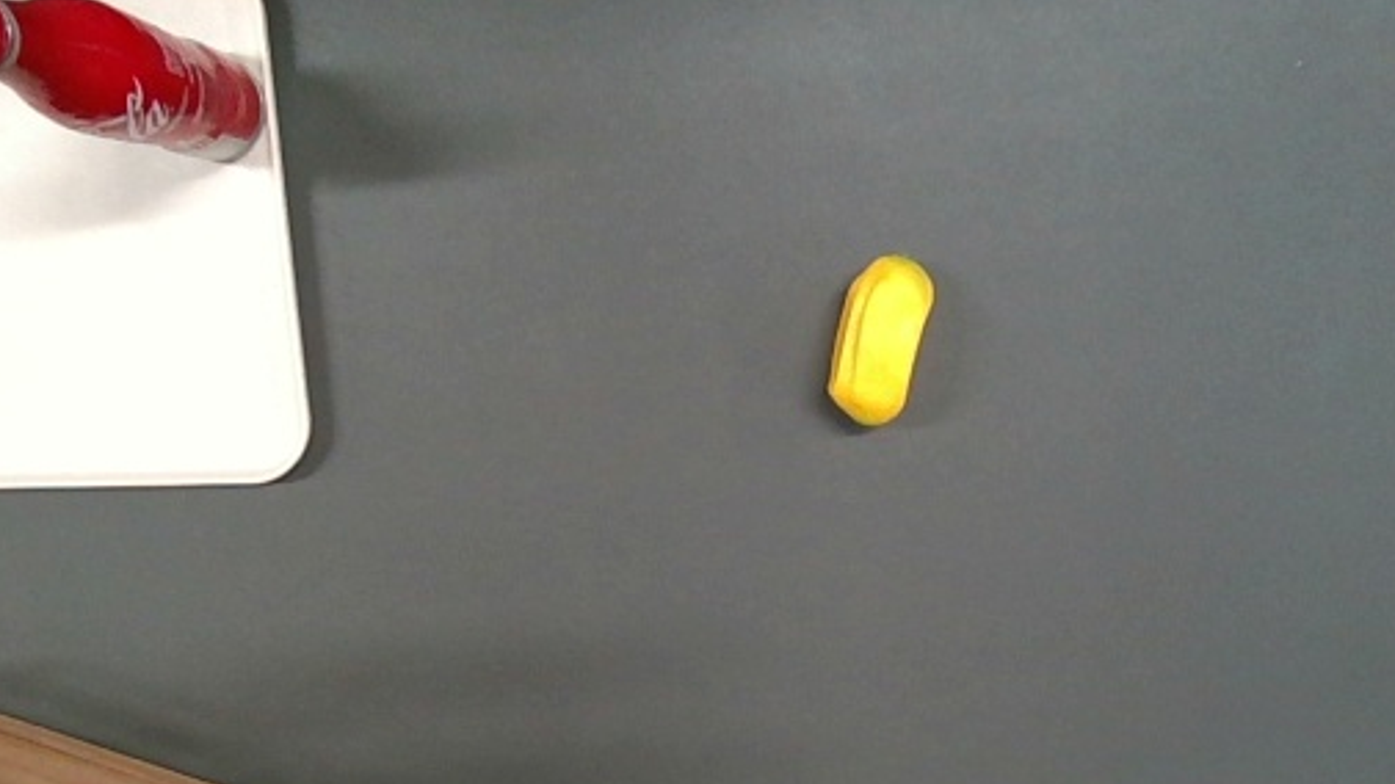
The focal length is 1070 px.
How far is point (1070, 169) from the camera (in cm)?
53.2
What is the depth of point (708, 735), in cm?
60.5
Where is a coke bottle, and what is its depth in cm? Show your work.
Position in the image: (103, 73)
Endpoints: (56, 119), (106, 5)
Apparent span = √((106 − 56)² + (119 − 5)²) = 124 px
Physical span ≈ 4.9 cm
Depth = focal length × physical span ÷ apparent span = 1070 × 4.9 ÷ 124 = 42.3 cm
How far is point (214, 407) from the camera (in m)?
0.562
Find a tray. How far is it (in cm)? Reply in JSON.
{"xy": [59, 307], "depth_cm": 55.2}
